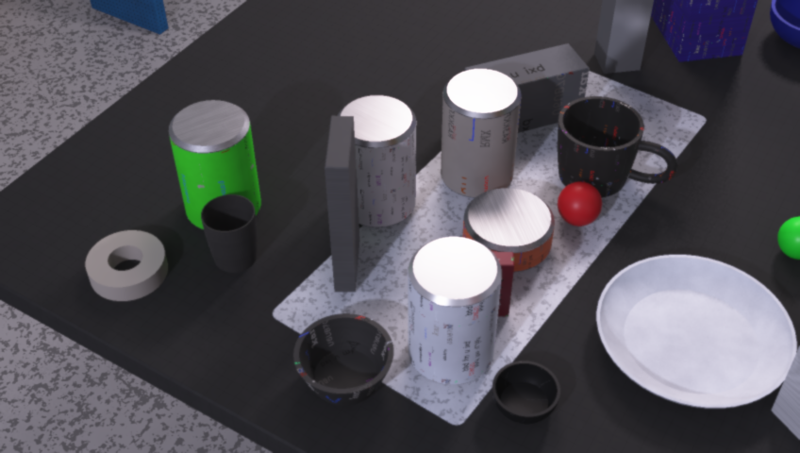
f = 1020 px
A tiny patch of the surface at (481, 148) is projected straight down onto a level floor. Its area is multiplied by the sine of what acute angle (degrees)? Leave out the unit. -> 0
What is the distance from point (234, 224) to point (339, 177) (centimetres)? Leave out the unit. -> 17.5
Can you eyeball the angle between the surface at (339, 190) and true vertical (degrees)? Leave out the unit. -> 0
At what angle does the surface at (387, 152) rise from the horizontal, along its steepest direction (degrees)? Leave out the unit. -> 90
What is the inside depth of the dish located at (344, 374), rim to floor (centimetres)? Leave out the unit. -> 3.0
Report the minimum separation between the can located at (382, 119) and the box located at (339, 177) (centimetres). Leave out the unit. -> 1.6
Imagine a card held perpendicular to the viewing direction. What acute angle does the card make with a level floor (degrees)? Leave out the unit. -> 45
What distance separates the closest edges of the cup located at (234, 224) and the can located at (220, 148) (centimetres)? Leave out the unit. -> 0.7
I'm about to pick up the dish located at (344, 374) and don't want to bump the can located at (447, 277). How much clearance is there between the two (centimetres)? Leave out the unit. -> 1.6
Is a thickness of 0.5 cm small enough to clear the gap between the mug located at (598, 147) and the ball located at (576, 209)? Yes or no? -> yes
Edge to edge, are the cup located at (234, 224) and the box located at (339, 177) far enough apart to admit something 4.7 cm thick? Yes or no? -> yes
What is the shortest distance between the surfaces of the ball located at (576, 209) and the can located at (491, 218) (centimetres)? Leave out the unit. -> 1.3
